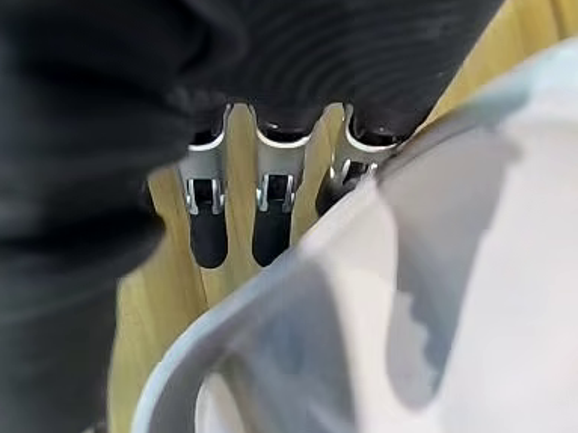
Question: I'd like the distance from the camera to the blue slipper near (455,346). (Unit: inches) Roughly is fine.
Answer: 4

Question: Taking the point at (127,246) as the closer one, how much farther is the point at (557,273)? (Unit: inches) Roughly is fine.
Answer: 2

Question: Check which of the point at (470,365) and the point at (205,101) is farther from the camera.
Answer: point at (470,365)

